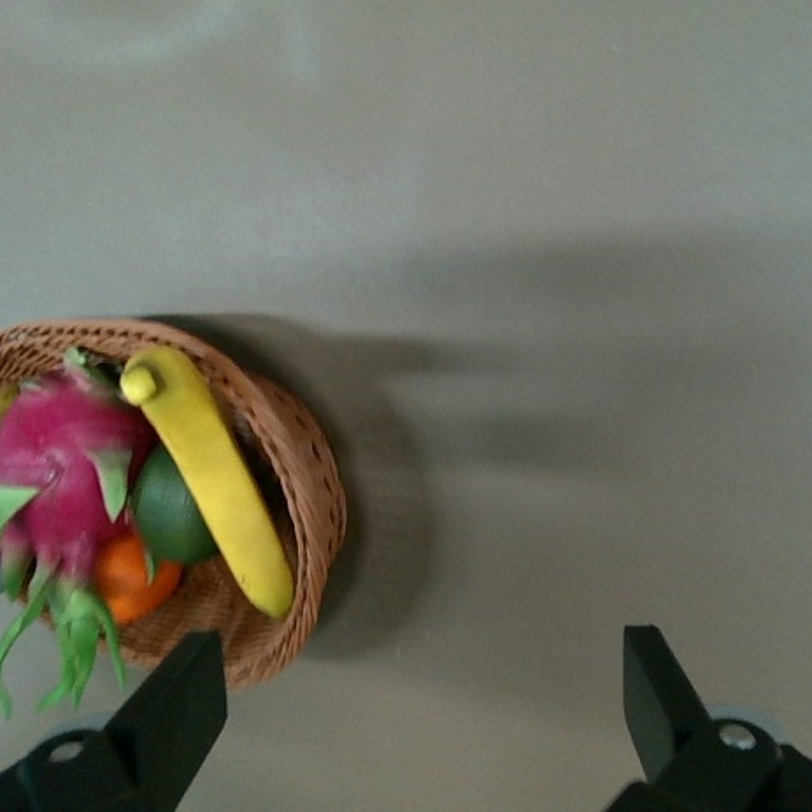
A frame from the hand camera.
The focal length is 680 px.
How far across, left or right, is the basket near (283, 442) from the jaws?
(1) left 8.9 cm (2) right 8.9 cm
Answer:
1
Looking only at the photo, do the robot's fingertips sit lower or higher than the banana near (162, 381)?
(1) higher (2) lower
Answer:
2
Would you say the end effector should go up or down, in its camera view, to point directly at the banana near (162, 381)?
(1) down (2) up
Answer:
2
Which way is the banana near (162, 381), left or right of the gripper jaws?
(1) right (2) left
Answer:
2
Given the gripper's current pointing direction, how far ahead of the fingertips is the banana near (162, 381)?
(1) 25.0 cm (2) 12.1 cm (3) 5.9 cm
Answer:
1
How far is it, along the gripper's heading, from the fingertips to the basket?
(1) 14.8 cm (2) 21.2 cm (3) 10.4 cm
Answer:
2
